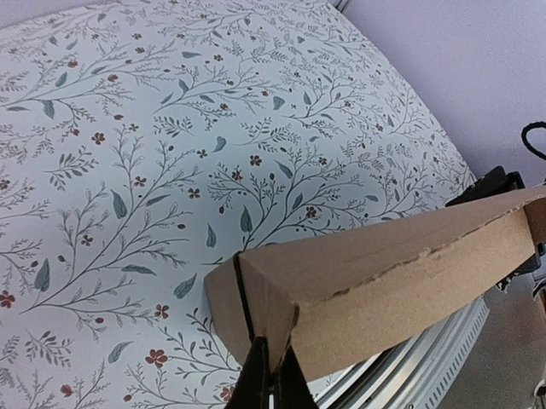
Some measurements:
camera-to-pixel (43, 188) distance (inches)	9.8
pixel (366, 221) vs pixel (112, 368) nearer	pixel (112, 368)
pixel (328, 111) camera depth (inches)	18.4
proximity winner pixel (299, 209) vs pixel (411, 77)	pixel (299, 209)
measured depth of pixel (351, 384) (inches)	11.3
pixel (299, 209) to pixel (411, 77) straight line (inches)	23.8
